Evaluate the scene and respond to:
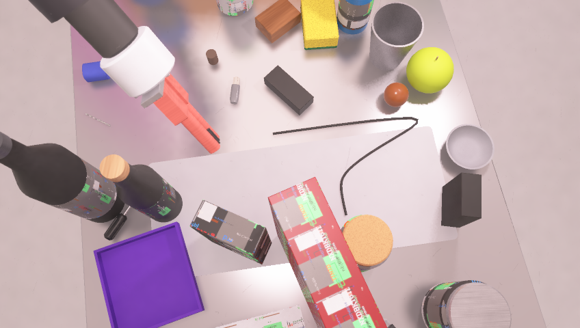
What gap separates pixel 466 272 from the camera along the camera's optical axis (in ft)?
2.397

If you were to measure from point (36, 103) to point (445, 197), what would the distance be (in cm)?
160.1

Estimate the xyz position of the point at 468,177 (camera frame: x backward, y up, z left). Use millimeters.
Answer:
(-678, -20, -266)

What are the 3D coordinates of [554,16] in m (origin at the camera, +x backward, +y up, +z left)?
(-1.832, 0.594, -1.061)

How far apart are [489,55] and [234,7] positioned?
130.2 centimetres

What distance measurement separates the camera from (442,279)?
0.728 meters

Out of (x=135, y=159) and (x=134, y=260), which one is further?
(x=135, y=159)

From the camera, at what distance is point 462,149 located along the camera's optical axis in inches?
30.92

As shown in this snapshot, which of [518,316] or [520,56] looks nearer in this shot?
[518,316]

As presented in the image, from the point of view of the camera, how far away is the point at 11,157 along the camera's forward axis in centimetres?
50.2

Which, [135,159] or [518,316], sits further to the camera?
[135,159]

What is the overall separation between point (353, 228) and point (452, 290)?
15.6cm

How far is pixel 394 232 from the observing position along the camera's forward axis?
74.9 cm

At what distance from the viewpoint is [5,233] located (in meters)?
1.601

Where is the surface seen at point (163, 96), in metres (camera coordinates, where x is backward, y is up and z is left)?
(-0.448, 0.067, 0.124)

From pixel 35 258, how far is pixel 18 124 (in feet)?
1.694

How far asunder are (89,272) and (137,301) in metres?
0.093

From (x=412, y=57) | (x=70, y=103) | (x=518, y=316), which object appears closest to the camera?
(x=518, y=316)

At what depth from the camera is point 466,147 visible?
786 mm

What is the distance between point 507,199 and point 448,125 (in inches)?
38.45

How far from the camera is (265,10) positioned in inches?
32.93

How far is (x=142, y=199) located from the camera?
615 millimetres

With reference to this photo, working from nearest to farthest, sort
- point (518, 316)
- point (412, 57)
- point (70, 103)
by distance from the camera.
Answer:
point (518, 316)
point (412, 57)
point (70, 103)
